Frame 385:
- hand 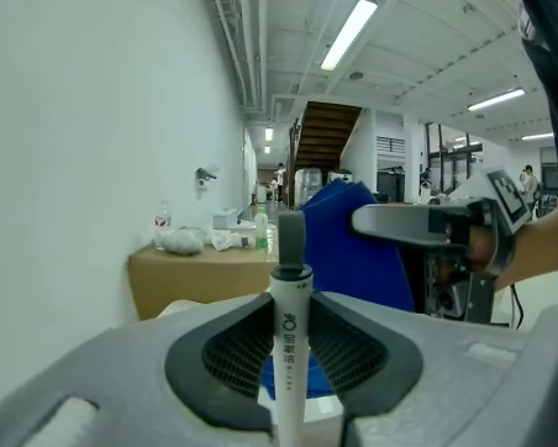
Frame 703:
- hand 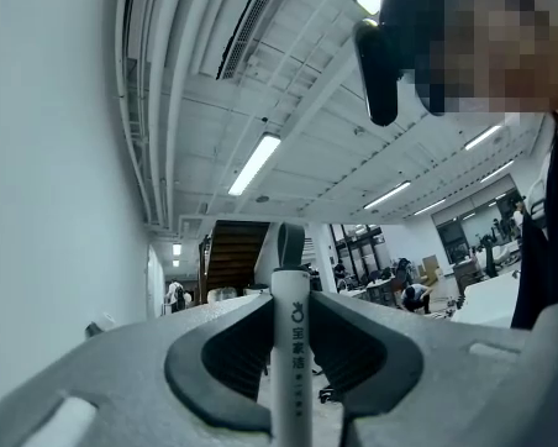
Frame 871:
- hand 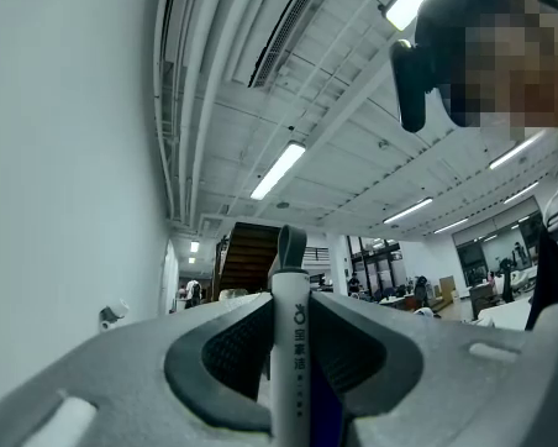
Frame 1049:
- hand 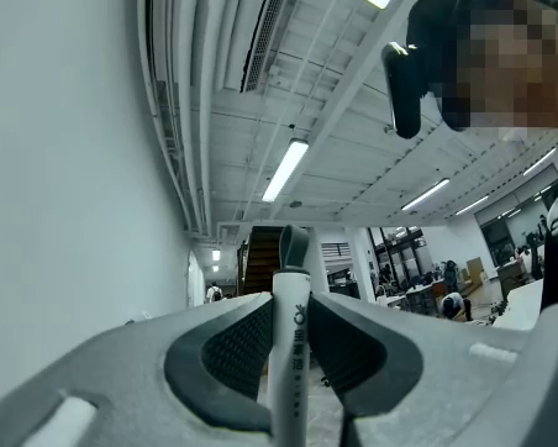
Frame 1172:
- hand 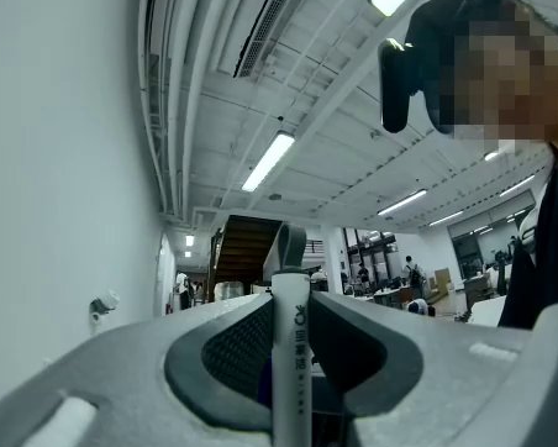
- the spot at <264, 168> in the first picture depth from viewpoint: 4.91 meters.
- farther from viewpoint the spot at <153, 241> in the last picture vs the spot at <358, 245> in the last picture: The spot at <358, 245> in the last picture.
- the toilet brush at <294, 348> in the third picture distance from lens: 0.10 meters.
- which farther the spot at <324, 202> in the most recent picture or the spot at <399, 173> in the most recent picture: The spot at <324, 202> in the most recent picture.
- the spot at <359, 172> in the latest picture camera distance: 2.96 meters.
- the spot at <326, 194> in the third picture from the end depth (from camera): 3.38 meters.
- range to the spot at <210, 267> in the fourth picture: 4.92 meters.
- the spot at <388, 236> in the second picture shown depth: 5.53 meters.
